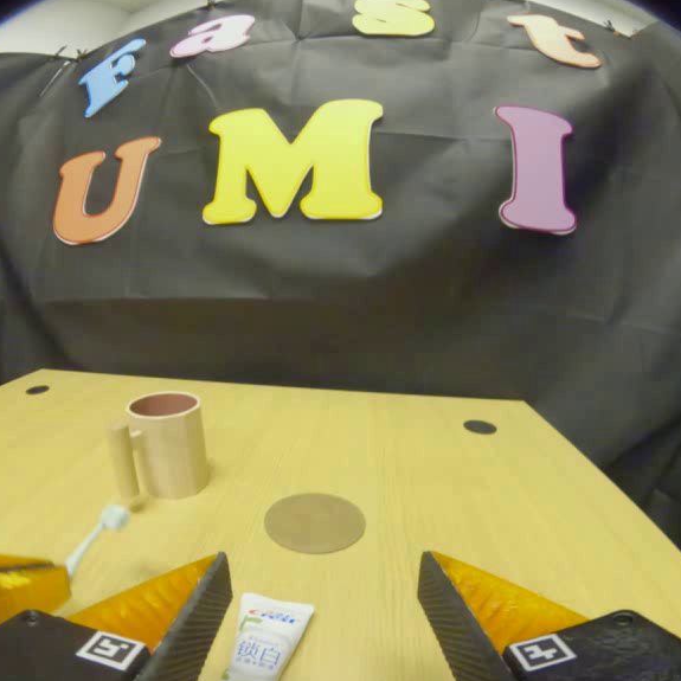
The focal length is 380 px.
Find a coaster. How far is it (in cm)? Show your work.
Position in the image: (315, 521)
Opposite edges: (265, 524), (364, 524)
Size in the image = 364 - 265 = 99 px
True size ≈ 9.3 cm
Distance from the camera = focal length * true size / size in the image = 380 * 9.3 / 99 = 35.7 cm
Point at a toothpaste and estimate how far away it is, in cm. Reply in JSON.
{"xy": [274, 620], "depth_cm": 21.4}
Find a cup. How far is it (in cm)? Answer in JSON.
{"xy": [158, 436], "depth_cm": 33.4}
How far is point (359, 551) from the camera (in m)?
0.301
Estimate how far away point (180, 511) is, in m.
0.338
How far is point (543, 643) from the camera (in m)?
0.062
